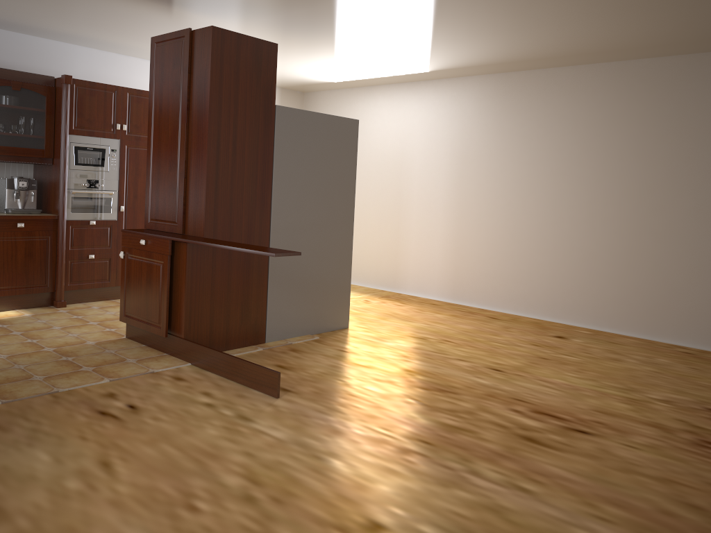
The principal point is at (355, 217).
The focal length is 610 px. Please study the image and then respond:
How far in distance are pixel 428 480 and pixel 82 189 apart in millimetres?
4336

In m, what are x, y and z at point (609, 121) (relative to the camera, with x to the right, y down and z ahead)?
(2.32, -0.88, 5.60)

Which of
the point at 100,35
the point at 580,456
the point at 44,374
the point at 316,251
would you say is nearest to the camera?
the point at 580,456

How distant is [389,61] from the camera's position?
603cm

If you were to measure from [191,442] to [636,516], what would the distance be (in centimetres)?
185

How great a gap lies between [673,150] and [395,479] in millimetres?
4088

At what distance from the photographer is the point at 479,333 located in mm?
5248

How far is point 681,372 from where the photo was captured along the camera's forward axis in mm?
4333

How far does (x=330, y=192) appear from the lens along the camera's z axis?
494 cm

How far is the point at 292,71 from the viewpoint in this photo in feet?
22.3

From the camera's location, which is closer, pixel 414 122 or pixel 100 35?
pixel 100 35

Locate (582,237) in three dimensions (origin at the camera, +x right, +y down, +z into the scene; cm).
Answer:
(213, 18, 576)

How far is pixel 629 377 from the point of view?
4.13 metres

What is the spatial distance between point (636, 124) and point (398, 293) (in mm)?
3121

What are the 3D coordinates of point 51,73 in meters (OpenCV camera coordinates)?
(-2.90, -1.37, 5.84)

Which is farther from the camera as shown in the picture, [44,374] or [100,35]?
[100,35]

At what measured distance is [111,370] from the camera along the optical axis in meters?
3.69

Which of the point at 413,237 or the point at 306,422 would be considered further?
the point at 413,237

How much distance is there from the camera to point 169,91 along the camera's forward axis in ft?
14.1

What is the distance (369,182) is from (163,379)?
171 inches

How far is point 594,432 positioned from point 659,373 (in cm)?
147

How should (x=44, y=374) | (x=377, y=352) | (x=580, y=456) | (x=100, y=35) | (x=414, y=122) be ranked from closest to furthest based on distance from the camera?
1. (x=580, y=456)
2. (x=44, y=374)
3. (x=377, y=352)
4. (x=100, y=35)
5. (x=414, y=122)

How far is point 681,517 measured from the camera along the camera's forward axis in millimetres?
2309
